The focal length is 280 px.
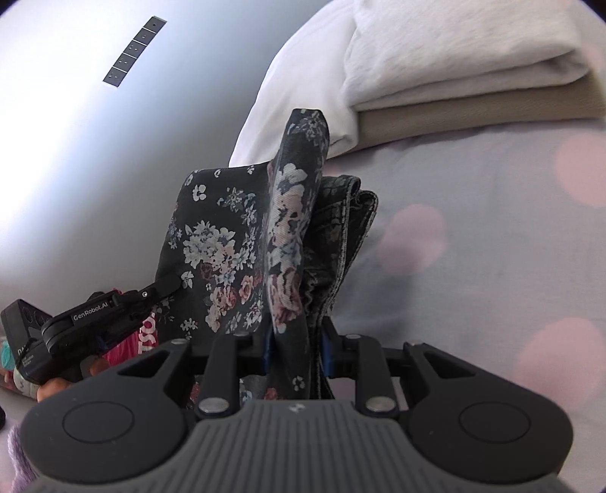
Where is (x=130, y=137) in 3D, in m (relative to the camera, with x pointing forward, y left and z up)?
(1.012, 0.735, 0.509)

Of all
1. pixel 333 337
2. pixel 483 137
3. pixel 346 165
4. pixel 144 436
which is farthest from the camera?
pixel 346 165

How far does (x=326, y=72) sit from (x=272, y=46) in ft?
4.680

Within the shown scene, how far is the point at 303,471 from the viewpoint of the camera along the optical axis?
0.038 metres

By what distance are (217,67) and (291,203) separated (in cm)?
144.1

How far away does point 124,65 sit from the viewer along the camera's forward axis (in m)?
0.892

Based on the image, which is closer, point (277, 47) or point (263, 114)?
point (263, 114)

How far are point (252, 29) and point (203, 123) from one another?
2.133ft

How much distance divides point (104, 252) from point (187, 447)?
4.264 ft

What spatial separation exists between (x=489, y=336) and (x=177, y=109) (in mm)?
1380

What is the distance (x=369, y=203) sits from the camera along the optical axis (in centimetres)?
14.9

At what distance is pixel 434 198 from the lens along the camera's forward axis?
21.1 centimetres

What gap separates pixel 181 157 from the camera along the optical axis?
1.174m

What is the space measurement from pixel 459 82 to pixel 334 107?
129mm

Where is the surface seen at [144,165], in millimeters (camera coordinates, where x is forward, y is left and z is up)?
(1082, 675, 391)

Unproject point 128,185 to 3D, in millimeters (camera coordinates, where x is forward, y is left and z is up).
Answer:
(1059, 737, 296)

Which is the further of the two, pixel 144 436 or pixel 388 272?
pixel 388 272

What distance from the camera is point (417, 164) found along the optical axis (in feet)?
0.763

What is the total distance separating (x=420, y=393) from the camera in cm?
6.4

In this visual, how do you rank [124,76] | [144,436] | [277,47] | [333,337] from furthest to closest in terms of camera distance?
[277,47]
[124,76]
[333,337]
[144,436]

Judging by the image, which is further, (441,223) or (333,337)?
(441,223)

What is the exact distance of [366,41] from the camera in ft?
0.613

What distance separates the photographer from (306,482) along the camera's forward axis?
1.40 inches
